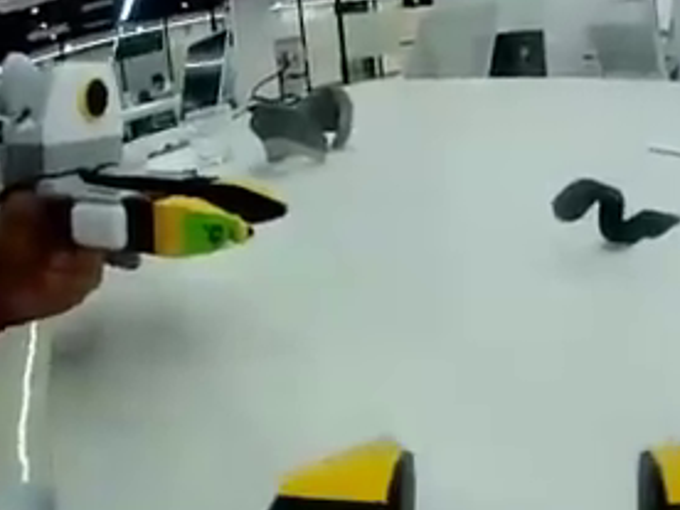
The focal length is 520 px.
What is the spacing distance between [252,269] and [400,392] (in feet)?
0.638

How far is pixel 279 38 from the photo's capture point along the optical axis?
5948mm

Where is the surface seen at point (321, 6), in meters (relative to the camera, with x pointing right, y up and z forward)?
(-0.378, 2.916, 5.768)

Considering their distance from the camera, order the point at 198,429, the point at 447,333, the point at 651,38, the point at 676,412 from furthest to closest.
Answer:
the point at 651,38
the point at 447,333
the point at 198,429
the point at 676,412

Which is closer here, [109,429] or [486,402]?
[486,402]

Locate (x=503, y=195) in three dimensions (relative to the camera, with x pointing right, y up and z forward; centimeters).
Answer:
(14.0, 5.0, 42.7)

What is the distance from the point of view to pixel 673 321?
21.0cm

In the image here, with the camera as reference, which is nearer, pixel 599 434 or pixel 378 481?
pixel 378 481

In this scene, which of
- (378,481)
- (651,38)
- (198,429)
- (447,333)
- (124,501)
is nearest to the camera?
(378,481)

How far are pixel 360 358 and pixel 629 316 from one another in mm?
135

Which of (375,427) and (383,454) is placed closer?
(383,454)

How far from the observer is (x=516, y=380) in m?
0.209

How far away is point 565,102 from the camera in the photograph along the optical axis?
2.710ft

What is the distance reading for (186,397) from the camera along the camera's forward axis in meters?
0.252

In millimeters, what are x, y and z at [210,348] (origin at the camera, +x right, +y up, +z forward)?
(-77, -54, 294)

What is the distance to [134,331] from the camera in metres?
0.333

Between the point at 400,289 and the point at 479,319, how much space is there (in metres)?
0.063

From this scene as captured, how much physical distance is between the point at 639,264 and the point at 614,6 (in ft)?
8.713

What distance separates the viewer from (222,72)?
1129 mm

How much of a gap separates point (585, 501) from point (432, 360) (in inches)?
4.18

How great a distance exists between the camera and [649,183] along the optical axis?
0.384m

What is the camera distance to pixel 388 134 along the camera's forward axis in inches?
31.34

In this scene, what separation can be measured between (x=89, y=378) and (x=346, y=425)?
173mm
